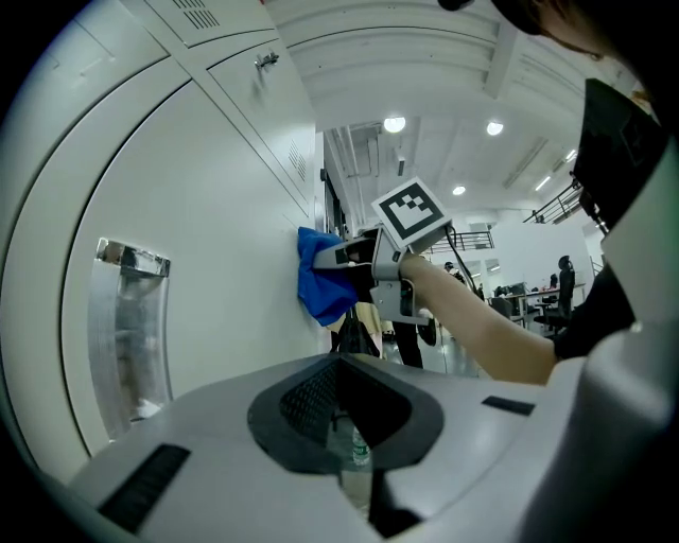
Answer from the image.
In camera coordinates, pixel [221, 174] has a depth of 4 inches.
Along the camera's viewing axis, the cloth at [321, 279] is 9 inches out.
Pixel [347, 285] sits 9 inches from the camera.
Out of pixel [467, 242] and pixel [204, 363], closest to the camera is pixel [204, 363].
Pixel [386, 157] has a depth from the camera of 146 inches.
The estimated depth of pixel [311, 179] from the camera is 13 inches.
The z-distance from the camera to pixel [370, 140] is 130 inches.
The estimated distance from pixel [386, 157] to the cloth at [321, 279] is 194 inches.
